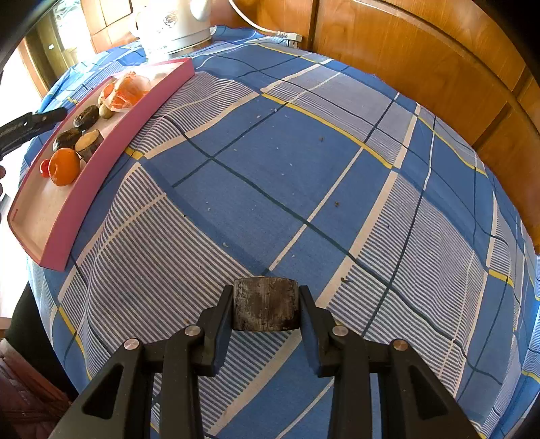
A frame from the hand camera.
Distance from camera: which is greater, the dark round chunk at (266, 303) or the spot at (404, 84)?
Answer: spot at (404, 84)
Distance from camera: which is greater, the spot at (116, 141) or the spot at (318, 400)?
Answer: spot at (116, 141)
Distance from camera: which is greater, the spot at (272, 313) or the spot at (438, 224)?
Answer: spot at (438, 224)
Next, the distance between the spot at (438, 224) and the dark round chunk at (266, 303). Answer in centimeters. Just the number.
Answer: 18.1
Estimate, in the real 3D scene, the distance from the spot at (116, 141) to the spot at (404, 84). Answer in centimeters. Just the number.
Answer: 44.8
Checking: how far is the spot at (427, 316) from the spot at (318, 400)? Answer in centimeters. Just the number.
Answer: 10.6
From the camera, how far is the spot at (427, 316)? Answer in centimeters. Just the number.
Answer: 11.9
